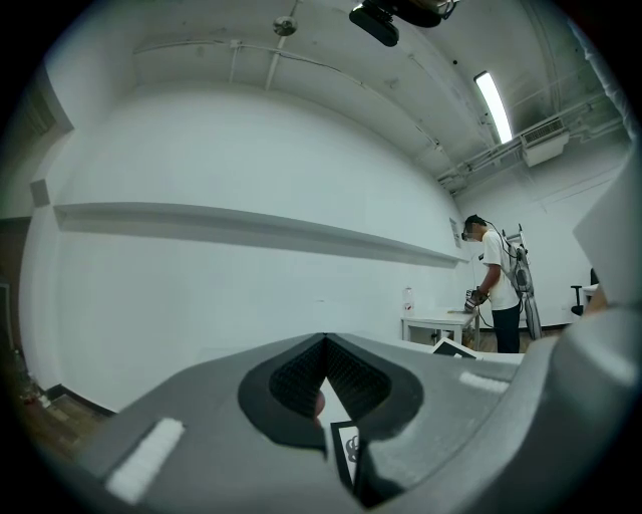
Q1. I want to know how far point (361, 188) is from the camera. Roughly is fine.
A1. Approx. 46in.

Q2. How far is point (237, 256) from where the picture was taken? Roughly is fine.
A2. Approx. 32in.

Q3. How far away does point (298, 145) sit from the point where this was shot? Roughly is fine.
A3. Approx. 39in.

